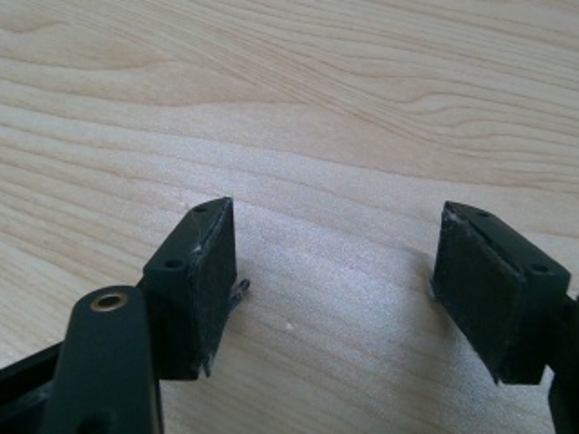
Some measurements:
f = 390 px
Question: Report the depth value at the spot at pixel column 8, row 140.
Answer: 13.6 centimeters.

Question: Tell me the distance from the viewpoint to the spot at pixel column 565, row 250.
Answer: 11.3 centimeters.

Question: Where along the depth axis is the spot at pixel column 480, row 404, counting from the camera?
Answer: 9.4 centimeters.

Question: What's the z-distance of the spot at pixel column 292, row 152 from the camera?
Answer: 13.1 centimeters.

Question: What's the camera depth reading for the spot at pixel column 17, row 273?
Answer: 11.2 centimeters.

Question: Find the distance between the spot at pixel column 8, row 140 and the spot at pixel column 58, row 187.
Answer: 3.0 centimeters.

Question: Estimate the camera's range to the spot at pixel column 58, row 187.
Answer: 12.6 centimeters.

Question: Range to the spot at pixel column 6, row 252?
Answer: 11.6 centimeters.

